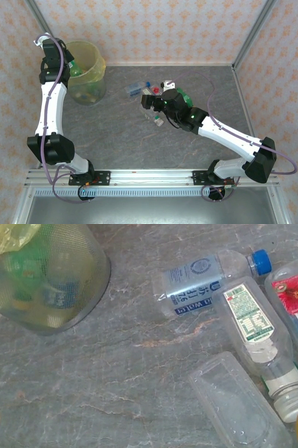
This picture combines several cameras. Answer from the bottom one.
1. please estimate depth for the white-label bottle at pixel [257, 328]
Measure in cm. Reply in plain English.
31.7 centimeters.
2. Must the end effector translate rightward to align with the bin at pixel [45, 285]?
no
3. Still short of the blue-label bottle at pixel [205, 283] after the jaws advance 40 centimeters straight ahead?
no
